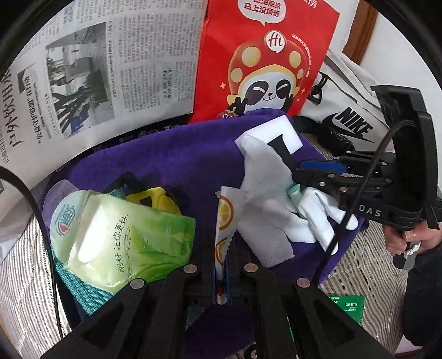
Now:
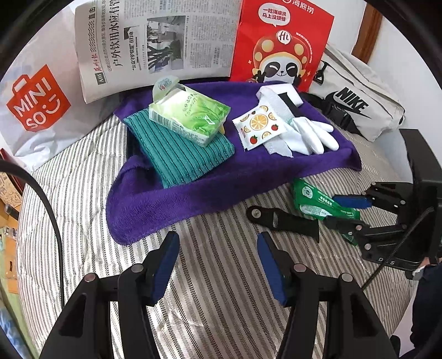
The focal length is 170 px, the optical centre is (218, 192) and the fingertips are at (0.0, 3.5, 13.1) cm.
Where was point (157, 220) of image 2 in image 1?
out of view
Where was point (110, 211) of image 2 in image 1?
out of view
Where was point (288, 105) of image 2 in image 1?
[284, 159]
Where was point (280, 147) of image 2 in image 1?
[278, 246]
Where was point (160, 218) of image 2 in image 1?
out of view
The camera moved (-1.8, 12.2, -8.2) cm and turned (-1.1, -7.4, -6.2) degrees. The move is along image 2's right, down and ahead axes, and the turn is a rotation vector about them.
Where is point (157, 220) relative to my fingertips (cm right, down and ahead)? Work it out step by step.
In image 1: out of view, so can't triangulate
Estimated depth: about 14.9 cm
Right of the camera: about -5.7 cm
Down from the camera: about 2.6 cm
Offset = (right, down, depth) - fingertips = (-5.7, 2.6, 14.9) - (0.0, 3.5, 13.1) = (-5.7, -0.9, 1.8) cm
Is that point where the fingertips would close? no
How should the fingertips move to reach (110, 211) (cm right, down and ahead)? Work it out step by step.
In image 1: out of view, so can't triangulate
Estimated depth: about 13.2 cm
Right of the camera: about -9.8 cm
Down from the camera: about 1.8 cm
Offset = (right, down, depth) - fingertips = (-9.8, 1.8, 13.2) - (0.0, 3.5, 13.1) = (-9.8, -1.7, 0.1) cm
Is that point where the fingertips would close? no
